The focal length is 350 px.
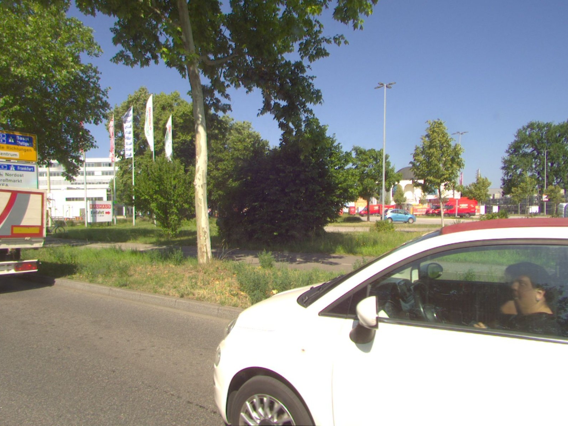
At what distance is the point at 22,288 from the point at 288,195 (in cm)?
940

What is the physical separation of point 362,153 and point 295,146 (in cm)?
2311

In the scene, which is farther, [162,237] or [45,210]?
[162,237]

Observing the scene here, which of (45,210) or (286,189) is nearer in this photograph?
(45,210)

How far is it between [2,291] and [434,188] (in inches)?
775

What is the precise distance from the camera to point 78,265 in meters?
9.88

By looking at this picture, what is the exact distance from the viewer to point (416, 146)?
20.3 meters

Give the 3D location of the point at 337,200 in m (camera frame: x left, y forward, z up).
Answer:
(-2.30, 15.15, 0.53)

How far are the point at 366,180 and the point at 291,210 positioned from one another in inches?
819

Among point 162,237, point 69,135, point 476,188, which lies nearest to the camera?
point 69,135

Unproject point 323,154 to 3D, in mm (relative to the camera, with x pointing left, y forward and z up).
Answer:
(-1734, 15280, 2451)

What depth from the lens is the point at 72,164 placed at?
61.1 feet

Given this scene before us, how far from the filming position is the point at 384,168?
107 ft

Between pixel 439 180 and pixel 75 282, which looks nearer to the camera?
pixel 75 282

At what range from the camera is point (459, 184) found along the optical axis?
19525 millimetres

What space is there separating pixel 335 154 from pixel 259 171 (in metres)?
3.54

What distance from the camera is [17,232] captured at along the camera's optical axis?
23.4 ft

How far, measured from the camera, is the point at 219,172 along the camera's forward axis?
2542 cm

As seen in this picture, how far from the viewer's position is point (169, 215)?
20.7m

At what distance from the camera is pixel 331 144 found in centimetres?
1025

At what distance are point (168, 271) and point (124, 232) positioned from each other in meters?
18.9

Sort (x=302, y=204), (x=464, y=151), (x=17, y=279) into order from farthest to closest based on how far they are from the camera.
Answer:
(x=464, y=151) → (x=302, y=204) → (x=17, y=279)

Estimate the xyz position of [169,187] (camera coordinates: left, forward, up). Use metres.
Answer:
(6.69, 20.14, 1.42)
